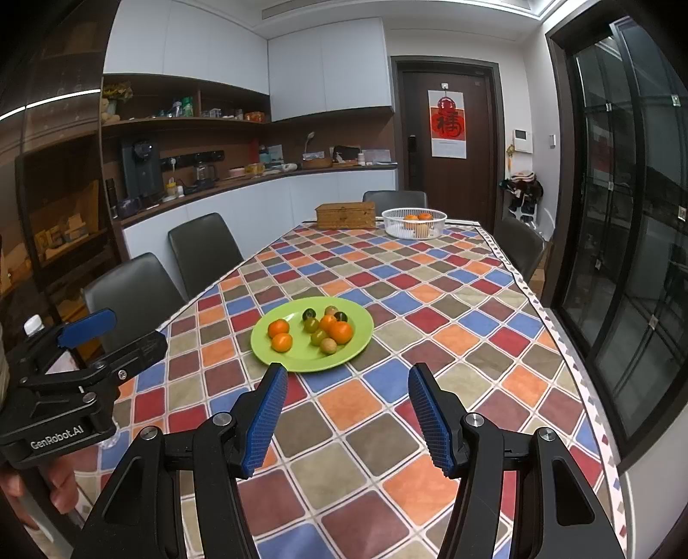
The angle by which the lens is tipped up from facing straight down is 65 deg.
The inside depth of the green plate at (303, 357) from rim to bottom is 15 mm.
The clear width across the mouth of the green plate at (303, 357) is 194 mm.
